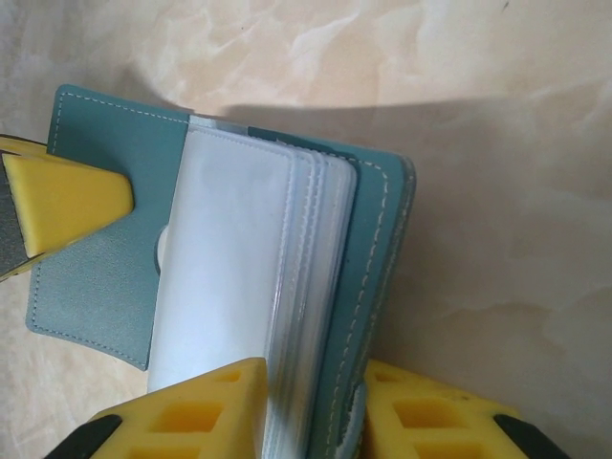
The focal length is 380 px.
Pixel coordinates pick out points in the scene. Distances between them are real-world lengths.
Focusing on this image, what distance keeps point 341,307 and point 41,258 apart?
0.12 metres

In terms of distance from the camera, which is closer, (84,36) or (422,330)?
(422,330)

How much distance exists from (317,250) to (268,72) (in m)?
0.06

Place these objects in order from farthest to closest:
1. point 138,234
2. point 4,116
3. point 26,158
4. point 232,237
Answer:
point 4,116 > point 138,234 > point 26,158 > point 232,237

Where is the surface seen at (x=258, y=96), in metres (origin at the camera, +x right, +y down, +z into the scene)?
(-0.015, -0.042, 0.115)

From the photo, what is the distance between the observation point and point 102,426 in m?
0.06

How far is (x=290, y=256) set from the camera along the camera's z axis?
0.08 metres

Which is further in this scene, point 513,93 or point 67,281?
point 67,281

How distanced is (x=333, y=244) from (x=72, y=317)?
137 mm

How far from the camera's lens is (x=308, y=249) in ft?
0.26

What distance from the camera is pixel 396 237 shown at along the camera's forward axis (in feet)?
0.24

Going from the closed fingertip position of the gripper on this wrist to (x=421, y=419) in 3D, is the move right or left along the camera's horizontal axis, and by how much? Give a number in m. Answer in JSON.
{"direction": "right", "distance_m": 0.021}

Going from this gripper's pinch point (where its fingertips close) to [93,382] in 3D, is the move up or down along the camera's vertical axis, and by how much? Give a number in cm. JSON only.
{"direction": "down", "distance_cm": 4.3}

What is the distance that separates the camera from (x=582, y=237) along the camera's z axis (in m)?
0.07

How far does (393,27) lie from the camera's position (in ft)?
0.28

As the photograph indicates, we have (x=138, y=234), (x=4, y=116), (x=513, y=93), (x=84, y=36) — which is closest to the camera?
(x=513, y=93)

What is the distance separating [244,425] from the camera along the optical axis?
0.07m

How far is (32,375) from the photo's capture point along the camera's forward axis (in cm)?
25.9

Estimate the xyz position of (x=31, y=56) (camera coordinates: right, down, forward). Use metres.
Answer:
(-0.182, -0.117, 0.246)

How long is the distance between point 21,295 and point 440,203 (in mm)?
306

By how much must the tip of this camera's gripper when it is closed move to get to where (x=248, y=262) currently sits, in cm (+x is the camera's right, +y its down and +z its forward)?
(-1.5, -2.8, 0.1)

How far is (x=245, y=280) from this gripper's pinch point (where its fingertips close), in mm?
28

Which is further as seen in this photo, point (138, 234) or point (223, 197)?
point (138, 234)

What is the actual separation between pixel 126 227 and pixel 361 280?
0.356ft

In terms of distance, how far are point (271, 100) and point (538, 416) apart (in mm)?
101

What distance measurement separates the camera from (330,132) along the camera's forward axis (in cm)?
9.9

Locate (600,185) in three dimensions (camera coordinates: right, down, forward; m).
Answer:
(0.050, -0.008, 0.064)
